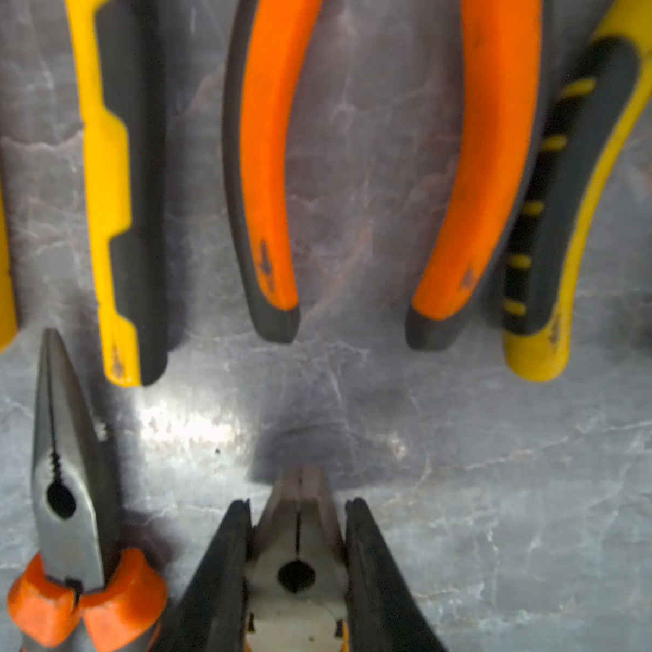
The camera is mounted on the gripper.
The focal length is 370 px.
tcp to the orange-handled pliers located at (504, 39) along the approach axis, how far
1.0 centimeters
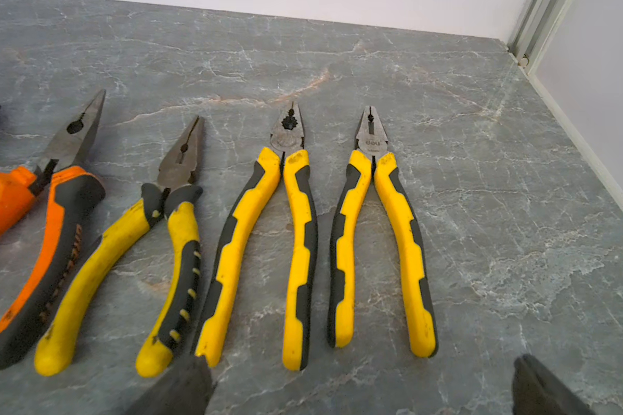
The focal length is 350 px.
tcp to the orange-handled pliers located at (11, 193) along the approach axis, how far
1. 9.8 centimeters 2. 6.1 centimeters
1
